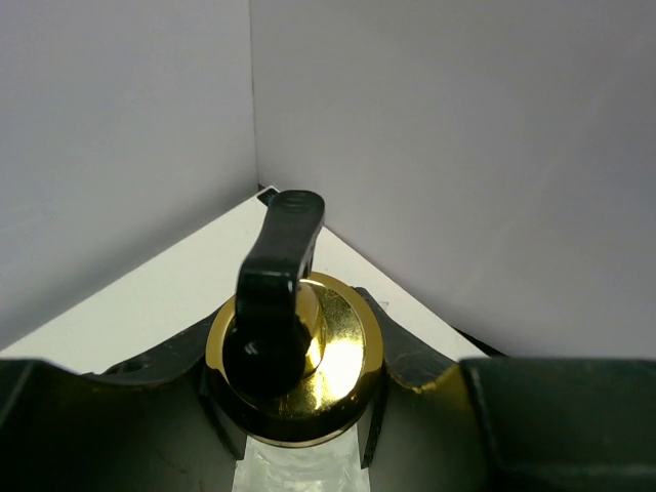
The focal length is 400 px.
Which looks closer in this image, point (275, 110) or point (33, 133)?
point (33, 133)

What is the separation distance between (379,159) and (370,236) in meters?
0.127

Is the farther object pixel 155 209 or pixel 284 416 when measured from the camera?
pixel 155 209

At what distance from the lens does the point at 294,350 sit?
8.4cm

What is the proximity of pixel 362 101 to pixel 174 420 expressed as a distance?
0.448 metres

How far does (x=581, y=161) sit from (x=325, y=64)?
0.935 ft

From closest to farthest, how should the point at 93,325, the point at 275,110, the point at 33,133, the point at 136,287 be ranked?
the point at 33,133
the point at 93,325
the point at 136,287
the point at 275,110

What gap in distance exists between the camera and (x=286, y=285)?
7.6cm

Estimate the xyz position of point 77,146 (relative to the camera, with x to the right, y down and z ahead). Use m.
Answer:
(-0.260, -0.111, 0.427)

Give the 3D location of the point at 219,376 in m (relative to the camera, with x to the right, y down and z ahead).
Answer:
(-0.022, 0.027, 0.087)

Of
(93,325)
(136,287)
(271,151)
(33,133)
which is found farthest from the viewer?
(271,151)

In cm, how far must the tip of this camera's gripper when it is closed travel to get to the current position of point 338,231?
47.6

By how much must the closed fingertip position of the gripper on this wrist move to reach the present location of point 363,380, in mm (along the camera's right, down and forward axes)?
(15, 12, -62)

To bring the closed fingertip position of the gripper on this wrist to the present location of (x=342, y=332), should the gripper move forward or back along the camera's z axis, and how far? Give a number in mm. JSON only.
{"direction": "back", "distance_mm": 53}

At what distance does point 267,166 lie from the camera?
655mm

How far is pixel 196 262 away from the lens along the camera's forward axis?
0.564 metres

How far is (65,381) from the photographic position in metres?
0.041

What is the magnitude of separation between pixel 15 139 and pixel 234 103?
266 mm

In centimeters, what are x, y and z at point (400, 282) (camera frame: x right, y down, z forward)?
(11.8, 4.8, 59.3)

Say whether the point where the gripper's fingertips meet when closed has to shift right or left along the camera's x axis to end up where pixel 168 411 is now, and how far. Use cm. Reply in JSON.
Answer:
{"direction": "left", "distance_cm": 1.8}

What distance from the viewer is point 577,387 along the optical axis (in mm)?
32

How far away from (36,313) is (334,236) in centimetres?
41.3

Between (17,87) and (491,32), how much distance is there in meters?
0.415

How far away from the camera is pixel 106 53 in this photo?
39.5cm

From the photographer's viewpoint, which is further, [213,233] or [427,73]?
[213,233]

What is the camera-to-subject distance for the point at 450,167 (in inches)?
17.09

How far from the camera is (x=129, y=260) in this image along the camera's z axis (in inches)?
22.77
